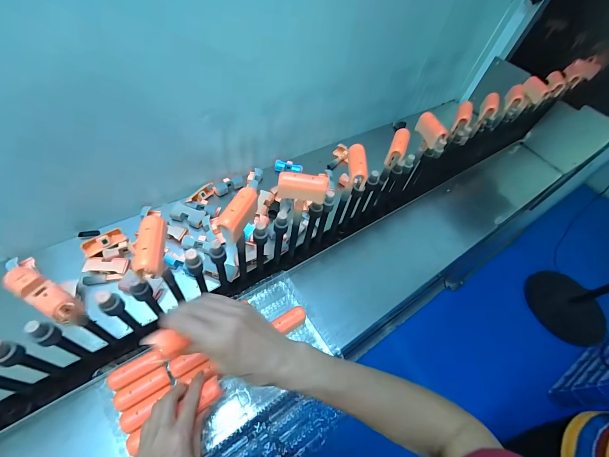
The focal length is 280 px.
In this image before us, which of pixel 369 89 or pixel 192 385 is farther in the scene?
pixel 369 89

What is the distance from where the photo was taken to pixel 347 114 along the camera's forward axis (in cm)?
86.2

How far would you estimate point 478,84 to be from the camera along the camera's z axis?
1089 mm

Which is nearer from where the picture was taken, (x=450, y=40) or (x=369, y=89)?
(x=369, y=89)

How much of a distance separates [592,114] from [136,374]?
138.9cm

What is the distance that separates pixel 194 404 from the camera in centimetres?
38.0

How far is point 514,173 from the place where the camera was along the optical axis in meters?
1.04

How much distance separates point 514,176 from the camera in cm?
103.7

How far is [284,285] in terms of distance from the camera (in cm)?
58.5

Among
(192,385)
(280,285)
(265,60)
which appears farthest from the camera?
(265,60)

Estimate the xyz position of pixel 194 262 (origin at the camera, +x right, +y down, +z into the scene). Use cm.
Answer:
(-16.6, 5.1, 42.8)

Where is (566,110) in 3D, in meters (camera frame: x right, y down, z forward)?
(0.916, -0.412, 0.995)

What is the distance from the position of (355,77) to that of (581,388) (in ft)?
5.22

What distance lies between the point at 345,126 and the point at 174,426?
2.701ft

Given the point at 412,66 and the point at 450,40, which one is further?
the point at 450,40

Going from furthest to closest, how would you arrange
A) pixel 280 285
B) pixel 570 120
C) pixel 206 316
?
pixel 570 120 → pixel 280 285 → pixel 206 316

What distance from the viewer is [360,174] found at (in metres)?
0.47

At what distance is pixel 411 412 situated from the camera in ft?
1.01

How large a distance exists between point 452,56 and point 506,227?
764 millimetres

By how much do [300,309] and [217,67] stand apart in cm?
54.2

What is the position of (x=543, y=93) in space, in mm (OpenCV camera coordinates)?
(638, -362, 760)

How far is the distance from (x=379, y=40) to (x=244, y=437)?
949mm

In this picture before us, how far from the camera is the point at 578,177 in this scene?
977 mm
